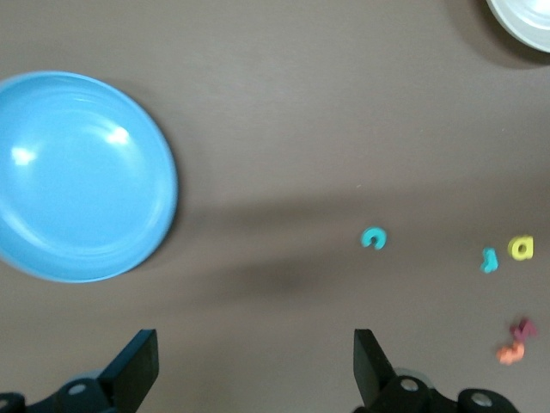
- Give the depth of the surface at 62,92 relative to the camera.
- Looks like 310 millimetres.
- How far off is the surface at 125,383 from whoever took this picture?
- It's 119 millimetres away.
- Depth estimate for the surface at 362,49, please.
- Roughly 328 millimetres.
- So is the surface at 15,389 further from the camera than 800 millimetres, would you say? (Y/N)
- N
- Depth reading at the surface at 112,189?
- Roughly 333 millimetres from the viewpoint.
